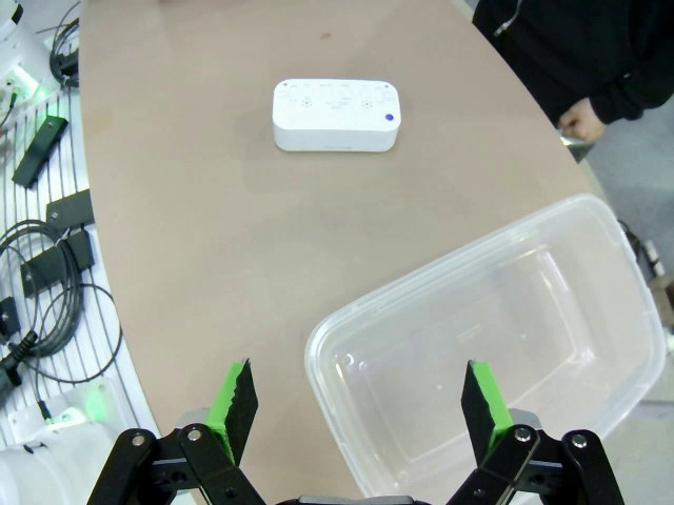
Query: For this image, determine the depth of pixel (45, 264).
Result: It's about 49.2 centimeters away.
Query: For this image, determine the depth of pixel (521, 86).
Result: It's about 47.3 centimeters away.
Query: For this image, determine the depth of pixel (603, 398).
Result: It's about 35.5 centimeters away.
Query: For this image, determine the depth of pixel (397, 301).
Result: It's about 29.5 centimeters away.
